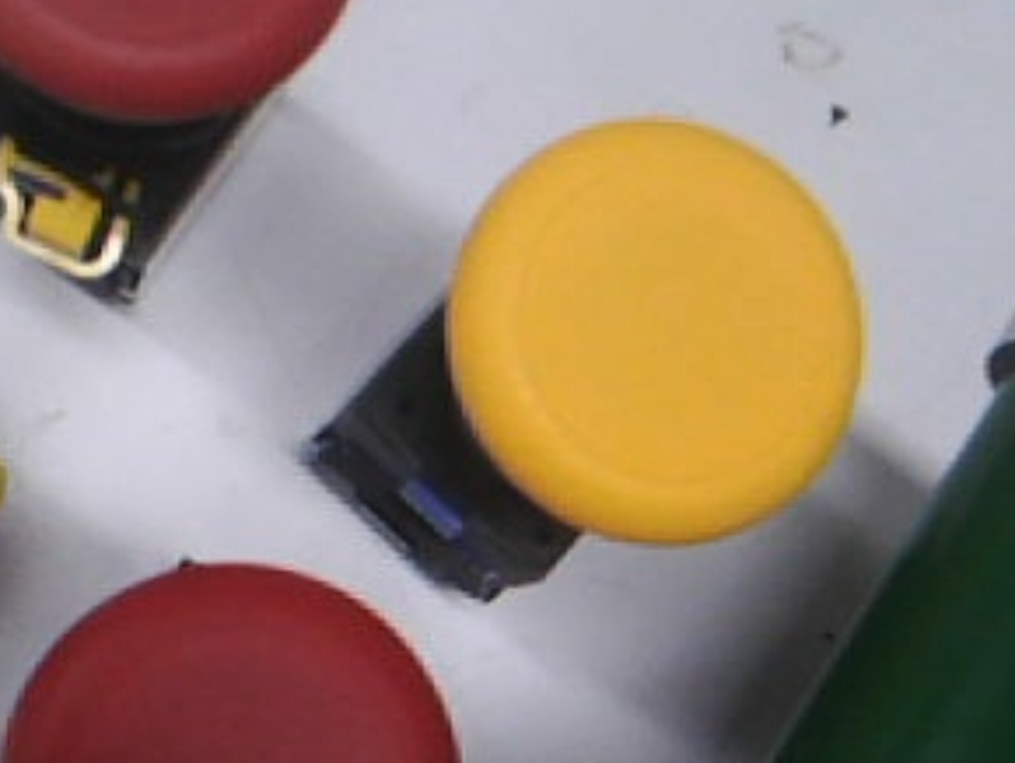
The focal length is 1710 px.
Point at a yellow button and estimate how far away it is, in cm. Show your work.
Position in the image: (652, 320)
Opposite edges: (656, 120), (656, 540)
Size in the image = 540 - 120 = 420 px
True size ≈ 3.7 cm
Distance = focal length × true size / size in the image = 1710 × 3.7 / 420 = 15.1 cm
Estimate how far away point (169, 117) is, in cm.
14.7
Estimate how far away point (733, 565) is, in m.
0.230
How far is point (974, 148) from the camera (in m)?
0.243
